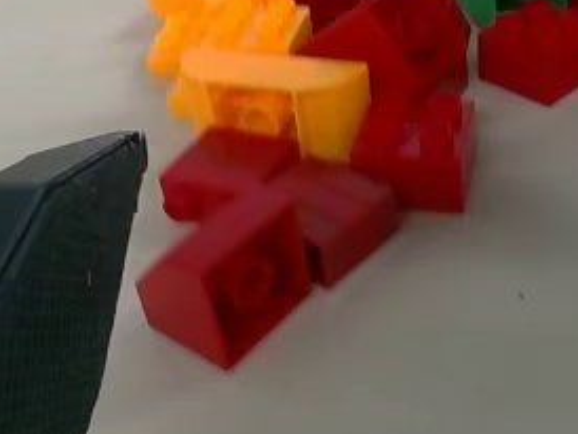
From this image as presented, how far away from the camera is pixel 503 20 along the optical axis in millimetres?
267

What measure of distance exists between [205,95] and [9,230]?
0.180 meters

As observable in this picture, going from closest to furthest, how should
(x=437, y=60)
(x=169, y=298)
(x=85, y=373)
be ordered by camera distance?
(x=85, y=373)
(x=169, y=298)
(x=437, y=60)

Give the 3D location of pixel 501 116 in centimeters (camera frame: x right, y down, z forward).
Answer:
(6.9, -3.2, 26.4)

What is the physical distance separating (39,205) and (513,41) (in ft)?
0.714

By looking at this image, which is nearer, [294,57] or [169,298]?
[169,298]

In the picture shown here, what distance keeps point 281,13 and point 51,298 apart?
224 millimetres

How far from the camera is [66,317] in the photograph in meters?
0.080

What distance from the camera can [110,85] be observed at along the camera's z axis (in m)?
0.319

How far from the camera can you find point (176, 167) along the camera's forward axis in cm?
23.9

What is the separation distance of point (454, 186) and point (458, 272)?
2.5 cm

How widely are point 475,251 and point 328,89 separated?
6.0 cm

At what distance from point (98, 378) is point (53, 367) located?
0.013 meters

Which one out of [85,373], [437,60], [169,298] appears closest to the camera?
[85,373]

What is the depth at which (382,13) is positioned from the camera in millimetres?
240

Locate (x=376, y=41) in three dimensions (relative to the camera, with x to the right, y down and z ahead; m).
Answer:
(0.026, -0.052, 0.242)

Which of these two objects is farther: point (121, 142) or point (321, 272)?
point (321, 272)

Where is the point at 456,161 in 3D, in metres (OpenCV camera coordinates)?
(0.045, -0.015, 0.220)

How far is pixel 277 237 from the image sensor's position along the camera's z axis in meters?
0.198

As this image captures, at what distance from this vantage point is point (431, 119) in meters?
0.233

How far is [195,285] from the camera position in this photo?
0.614 feet

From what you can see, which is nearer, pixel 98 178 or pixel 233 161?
pixel 98 178

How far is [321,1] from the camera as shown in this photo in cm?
28.7
